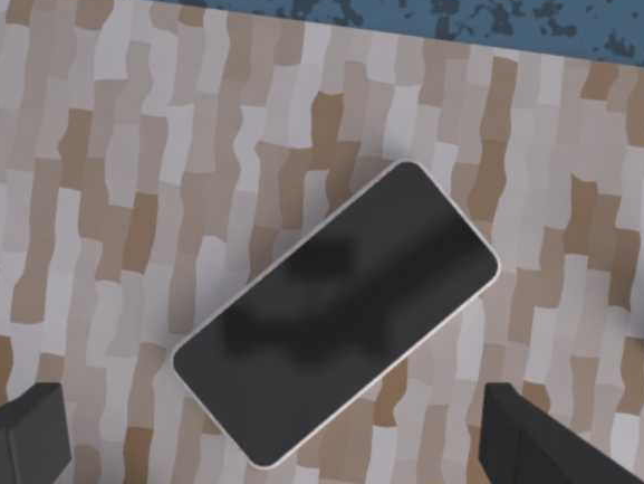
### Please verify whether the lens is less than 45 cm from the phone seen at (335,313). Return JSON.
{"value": true}

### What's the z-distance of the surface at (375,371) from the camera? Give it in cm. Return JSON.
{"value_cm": 20.0}

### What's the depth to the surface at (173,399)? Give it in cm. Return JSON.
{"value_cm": 20.8}

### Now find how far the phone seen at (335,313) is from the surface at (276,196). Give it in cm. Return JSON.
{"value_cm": 5.8}

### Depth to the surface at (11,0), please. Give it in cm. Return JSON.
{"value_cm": 21.4}

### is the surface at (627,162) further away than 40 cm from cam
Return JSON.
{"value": false}

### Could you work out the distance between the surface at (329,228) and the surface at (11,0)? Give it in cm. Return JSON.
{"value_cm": 17.4}

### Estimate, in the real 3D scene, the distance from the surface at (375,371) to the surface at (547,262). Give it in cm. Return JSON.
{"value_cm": 9.2}

